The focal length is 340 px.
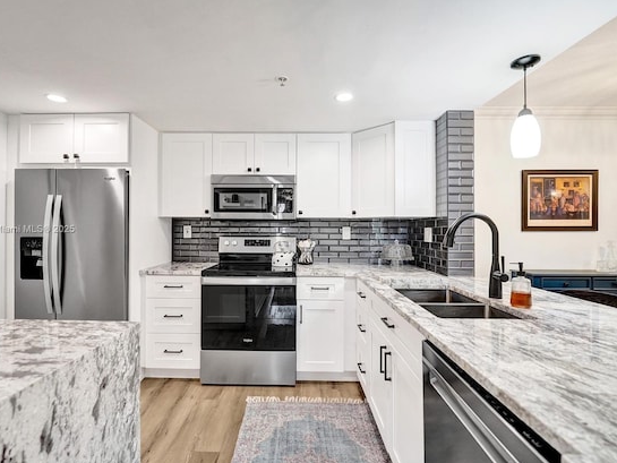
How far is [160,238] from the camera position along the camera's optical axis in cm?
317

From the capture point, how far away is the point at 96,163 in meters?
2.63

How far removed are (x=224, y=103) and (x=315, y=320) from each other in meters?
1.86

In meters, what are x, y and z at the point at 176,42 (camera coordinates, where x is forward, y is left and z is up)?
(1.63, 0.66, 0.93)

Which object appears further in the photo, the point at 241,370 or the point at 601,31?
the point at 241,370

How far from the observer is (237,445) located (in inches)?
78.2

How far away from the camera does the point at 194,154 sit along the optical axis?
124 inches

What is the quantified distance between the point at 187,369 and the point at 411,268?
2167 millimetres

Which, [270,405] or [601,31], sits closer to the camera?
[601,31]

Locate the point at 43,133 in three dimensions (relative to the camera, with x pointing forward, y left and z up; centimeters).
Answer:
(262, 214, 80)

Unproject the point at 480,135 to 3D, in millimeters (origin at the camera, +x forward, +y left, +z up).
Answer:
(3082, -1522, 856)

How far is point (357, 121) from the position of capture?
2.90 meters

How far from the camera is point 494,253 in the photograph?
1784mm

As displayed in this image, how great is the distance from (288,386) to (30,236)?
92.7 inches

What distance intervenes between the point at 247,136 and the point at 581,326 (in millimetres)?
2739

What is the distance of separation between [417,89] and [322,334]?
1.98m

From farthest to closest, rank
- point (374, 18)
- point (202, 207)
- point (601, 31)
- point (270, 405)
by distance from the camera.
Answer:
point (202, 207), point (270, 405), point (601, 31), point (374, 18)

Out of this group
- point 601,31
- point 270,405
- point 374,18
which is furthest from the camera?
point 270,405

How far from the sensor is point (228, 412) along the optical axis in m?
2.37

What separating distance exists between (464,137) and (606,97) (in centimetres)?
125

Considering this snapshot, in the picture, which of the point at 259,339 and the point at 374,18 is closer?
the point at 374,18

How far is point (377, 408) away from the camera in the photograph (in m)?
2.05

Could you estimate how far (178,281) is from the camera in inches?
111
